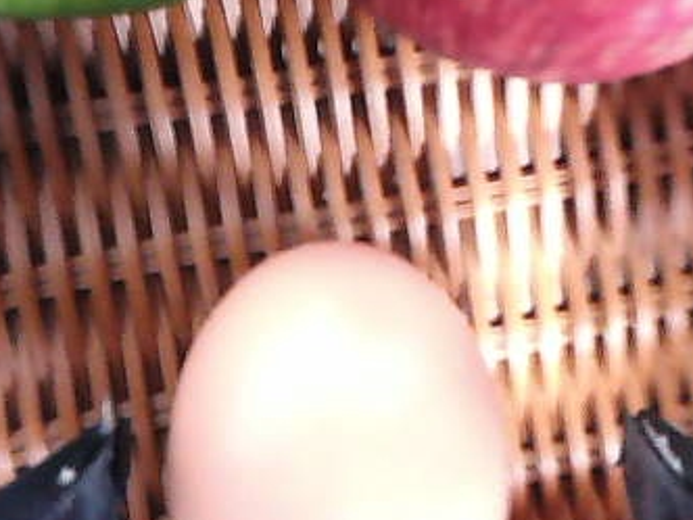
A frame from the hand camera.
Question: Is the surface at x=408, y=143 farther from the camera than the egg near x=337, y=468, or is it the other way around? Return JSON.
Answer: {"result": "surface at x=408, y=143"}

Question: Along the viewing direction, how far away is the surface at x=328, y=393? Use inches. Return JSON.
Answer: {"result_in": 4.2}

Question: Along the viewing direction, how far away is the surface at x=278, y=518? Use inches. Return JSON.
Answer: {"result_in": 4.4}

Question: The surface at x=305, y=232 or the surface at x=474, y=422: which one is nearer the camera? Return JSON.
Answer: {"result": "surface at x=474, y=422"}

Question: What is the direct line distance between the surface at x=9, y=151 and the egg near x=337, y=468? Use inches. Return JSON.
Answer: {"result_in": 2.7}

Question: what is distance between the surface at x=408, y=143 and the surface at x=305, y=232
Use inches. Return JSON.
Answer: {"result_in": 0.8}

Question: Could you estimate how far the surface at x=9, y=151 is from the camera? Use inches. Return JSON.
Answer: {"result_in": 5.4}

